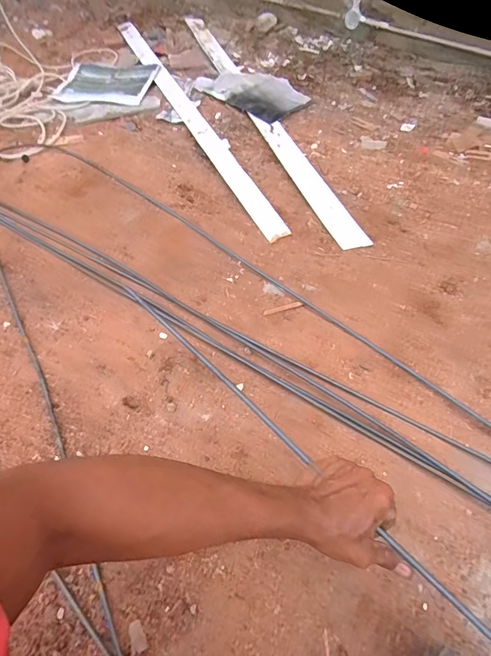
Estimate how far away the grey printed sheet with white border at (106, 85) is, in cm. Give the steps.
Endpoints: (58, 86), (150, 87)
Actual size ≈ 34.3 cm
Size in pixels = √((150 - 58)² + (87 - 86)²) = 92 px
Focal length ≈ 400 px
Distance from the camera = focal length · actual size / size in pixels = 400 · 34.3 / 92 = 149.1 cm
